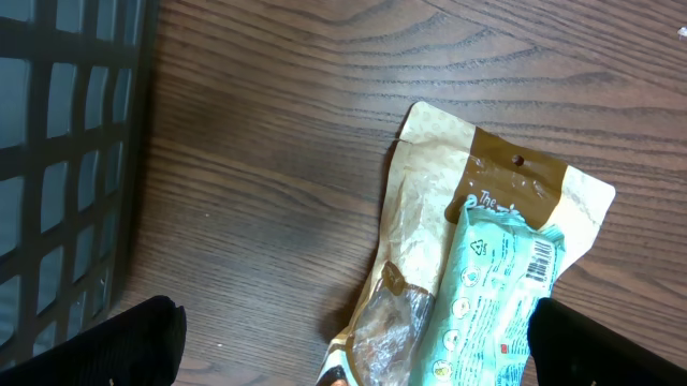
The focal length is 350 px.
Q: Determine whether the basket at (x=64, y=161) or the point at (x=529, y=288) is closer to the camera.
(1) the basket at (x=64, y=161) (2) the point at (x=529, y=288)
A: (1) the basket at (x=64, y=161)
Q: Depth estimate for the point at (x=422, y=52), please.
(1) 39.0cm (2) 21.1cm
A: (2) 21.1cm
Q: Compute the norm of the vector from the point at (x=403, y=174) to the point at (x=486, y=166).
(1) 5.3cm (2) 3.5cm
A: (1) 5.3cm
